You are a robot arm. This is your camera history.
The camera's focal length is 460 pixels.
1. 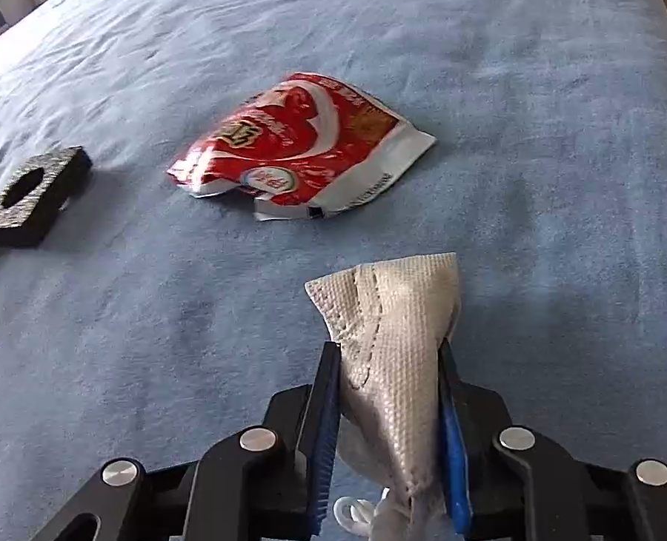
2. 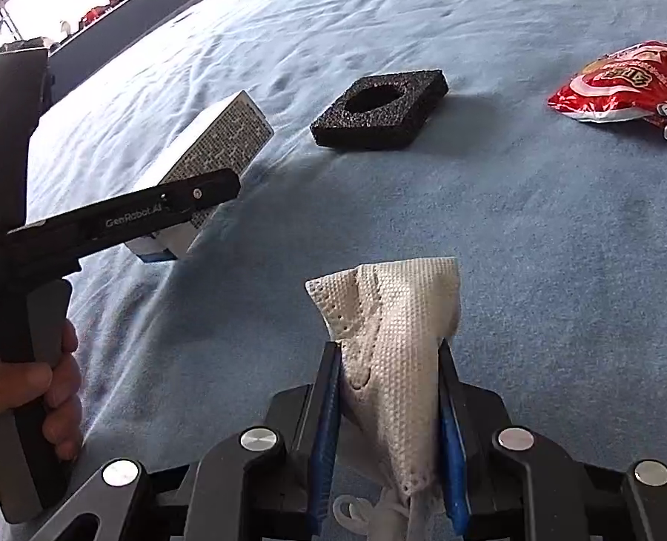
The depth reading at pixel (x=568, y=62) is 25.1 cm.
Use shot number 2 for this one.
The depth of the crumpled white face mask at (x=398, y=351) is 10.6 cm.
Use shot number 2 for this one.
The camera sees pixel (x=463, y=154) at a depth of 22.5 cm.
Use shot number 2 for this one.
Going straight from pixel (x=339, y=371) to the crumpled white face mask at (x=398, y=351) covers 1.5 cm.
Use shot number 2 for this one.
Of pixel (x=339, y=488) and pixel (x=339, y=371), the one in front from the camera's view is pixel (x=339, y=371).
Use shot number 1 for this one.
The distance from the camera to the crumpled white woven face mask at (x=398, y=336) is 11.1 cm.
